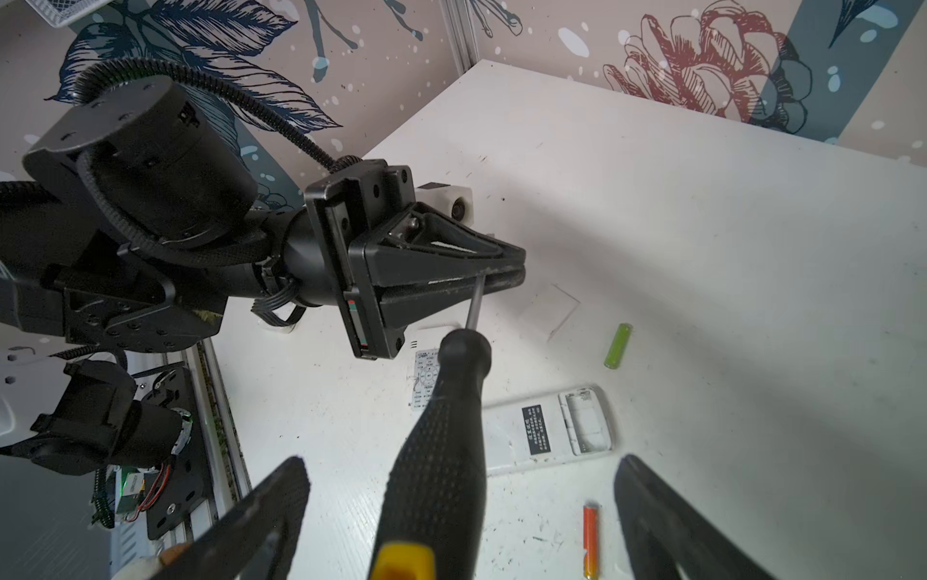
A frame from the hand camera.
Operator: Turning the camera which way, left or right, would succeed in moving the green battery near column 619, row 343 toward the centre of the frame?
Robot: right
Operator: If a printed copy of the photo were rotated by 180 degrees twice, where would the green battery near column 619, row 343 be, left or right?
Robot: right
